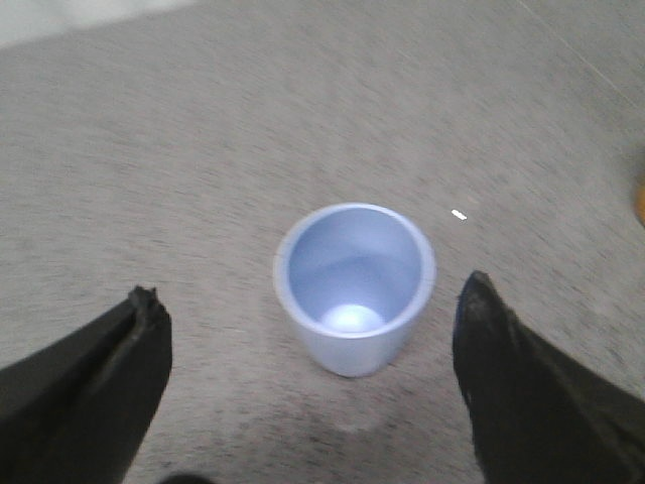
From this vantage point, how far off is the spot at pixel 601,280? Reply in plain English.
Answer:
352 mm.
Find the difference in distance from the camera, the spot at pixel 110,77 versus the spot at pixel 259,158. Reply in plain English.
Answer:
79 mm behind.
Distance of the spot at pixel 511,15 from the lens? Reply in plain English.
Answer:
It's 542 mm away.
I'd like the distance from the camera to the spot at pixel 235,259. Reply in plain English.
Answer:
I'd say 381 mm.
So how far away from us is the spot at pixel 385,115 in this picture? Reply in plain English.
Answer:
Estimated at 462 mm.
